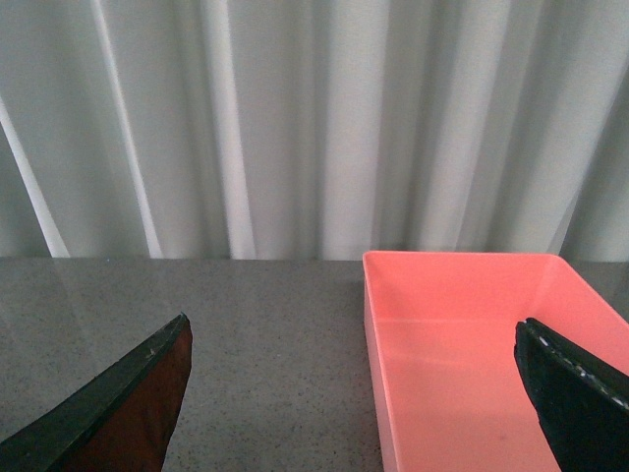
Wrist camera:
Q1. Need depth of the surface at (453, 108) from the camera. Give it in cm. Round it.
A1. Roughly 55 centimetres from the viewpoint.

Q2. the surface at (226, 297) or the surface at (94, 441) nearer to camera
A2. The surface at (94, 441) is the nearer one.

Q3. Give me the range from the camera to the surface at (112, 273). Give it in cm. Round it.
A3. It's roughly 64 centimetres from the lens.

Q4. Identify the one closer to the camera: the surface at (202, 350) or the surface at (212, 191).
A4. I'd say the surface at (202, 350).

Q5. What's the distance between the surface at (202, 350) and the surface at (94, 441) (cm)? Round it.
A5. They're about 45 centimetres apart.

